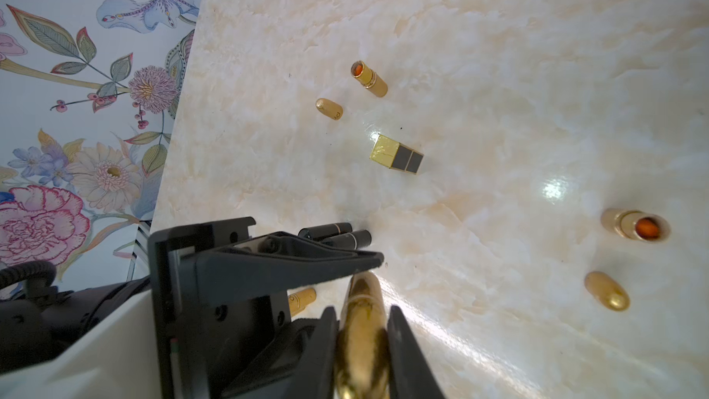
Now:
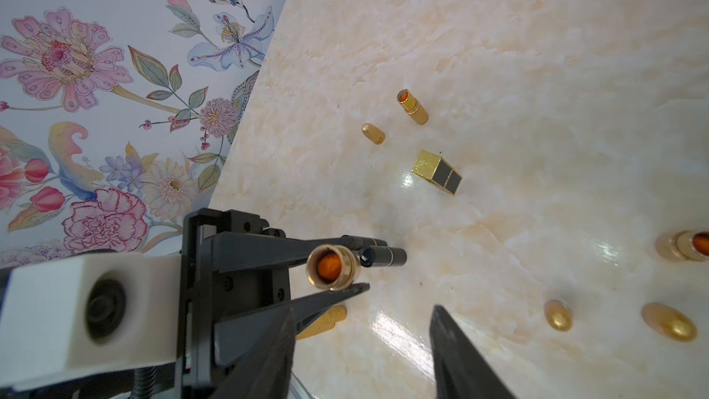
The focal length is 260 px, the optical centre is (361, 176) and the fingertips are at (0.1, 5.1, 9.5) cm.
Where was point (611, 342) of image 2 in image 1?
[556, 308]
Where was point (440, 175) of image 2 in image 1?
[400, 161]
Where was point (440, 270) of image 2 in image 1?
[404, 250]
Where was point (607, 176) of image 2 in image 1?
[562, 151]
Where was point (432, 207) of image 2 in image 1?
[394, 187]
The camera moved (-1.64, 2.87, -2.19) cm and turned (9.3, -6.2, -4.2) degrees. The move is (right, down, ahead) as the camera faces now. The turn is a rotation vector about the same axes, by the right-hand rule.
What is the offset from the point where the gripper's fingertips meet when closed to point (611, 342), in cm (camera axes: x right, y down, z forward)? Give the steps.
Match in image 1: (556, 308)
Lens distortion: small
Corrected for the turn = (556, 308) rotated by (-9.3, 6.2, 4.2) degrees = (617, 403)
Shift in y = 403 − 342 = 61 px
Pixels from centre = 403 − 176 = 227 px
Depth = (focal length × move down − pixels from centre × move ahead) / shift = (260 × 2.87 − 227 × (-2.19)) / 61 = (746.2 − (-497.13)) / 61 = 1243.33 / 61 = 20.4 cm
Right of the camera ≈ 19.6 cm
Down from the camera ≈ 12.3 cm
Offset = (right, down, depth) − fingertips = (19.6, 12.3, 20.4) − (0.1, 5.1, 9.5) = (19.5, 7.2, 10.9) cm
Between the fingers? no
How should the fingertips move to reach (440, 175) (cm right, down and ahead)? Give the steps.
Match in image 1: (400, 161)
Lens distortion: small
Corrected for the turn = (400, 161) rotated by (-9.3, 6.2, 4.2) degrees = (429, 208)
Shift in y = 208 − 175 = 33 px
Pixels from centre = 208 − 176 = 32 px
Depth = (focal length × move down − pixels from centre × move ahead) / shift = (260 × 2.87 − 32 × (-2.19)) / 33 = (746.2 − (-70.08)) / 33 = 816.28 / 33 = 24.7 cm
Right of the camera = (x − centre x) × depth / focal length = (440 − 361) × 24.7 / 260 = 7.5 cm
Down from the camera = (y − centre y) × depth / focal length = (175 − 176) × 24.7 / 260 = -0.1 cm
Offset = (right, down, depth) − fingertips = (7.5, -0.1, 24.7) − (0.1, 5.1, 9.5) = (7.4, -5.2, 15.2) cm
Between the fingers? no
